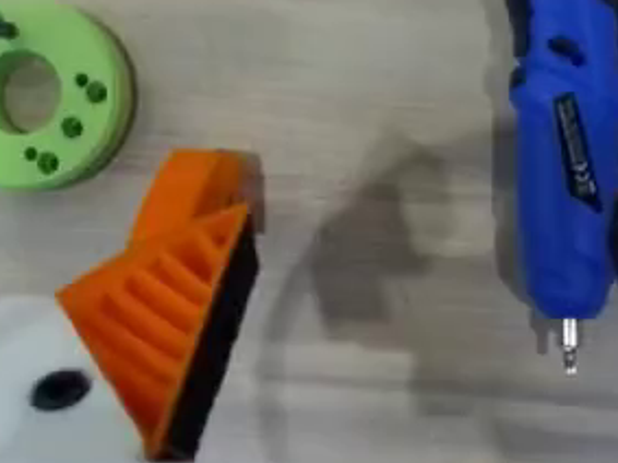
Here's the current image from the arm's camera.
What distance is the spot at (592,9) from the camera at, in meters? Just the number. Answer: 0.324
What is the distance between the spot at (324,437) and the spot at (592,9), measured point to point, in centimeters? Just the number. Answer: 23.1
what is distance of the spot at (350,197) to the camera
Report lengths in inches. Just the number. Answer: 14.9
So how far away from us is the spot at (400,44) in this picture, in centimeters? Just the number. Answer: 37.3
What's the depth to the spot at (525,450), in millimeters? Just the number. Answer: 373
